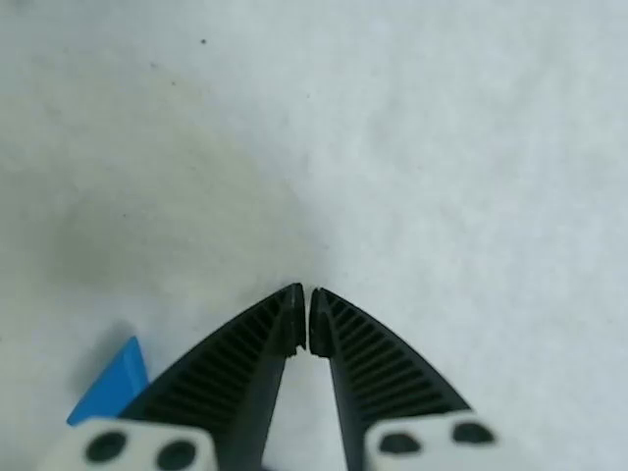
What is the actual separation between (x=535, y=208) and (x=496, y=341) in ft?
0.130

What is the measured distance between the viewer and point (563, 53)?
0.097 m

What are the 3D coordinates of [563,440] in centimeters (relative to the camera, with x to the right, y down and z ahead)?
(7.3, 6.3, 13.6)

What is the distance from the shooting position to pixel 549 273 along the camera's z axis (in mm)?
116

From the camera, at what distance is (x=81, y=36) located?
10.2 cm

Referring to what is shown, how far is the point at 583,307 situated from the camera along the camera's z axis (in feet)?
0.391

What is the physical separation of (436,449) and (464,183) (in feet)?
0.206

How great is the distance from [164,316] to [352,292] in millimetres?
55

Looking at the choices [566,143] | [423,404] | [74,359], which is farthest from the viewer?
[74,359]

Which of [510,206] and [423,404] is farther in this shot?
[510,206]

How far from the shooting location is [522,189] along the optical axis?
10.9 centimetres

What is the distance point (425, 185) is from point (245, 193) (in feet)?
0.148

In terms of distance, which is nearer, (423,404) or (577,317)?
(423,404)

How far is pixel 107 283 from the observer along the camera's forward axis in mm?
125

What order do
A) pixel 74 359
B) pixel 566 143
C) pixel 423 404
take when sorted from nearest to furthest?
pixel 423 404 → pixel 566 143 → pixel 74 359

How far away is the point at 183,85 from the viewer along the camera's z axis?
0.104 meters

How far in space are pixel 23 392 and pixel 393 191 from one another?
13.4cm

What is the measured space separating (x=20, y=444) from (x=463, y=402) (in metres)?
0.153

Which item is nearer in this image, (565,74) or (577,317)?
(565,74)

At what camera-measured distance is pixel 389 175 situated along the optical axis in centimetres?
10.9

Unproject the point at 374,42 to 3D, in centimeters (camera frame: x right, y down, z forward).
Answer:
(1.1, -4.3, 9.8)

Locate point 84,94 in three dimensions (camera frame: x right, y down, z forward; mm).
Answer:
(-58, -34, 106)

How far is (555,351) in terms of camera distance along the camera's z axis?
125 mm
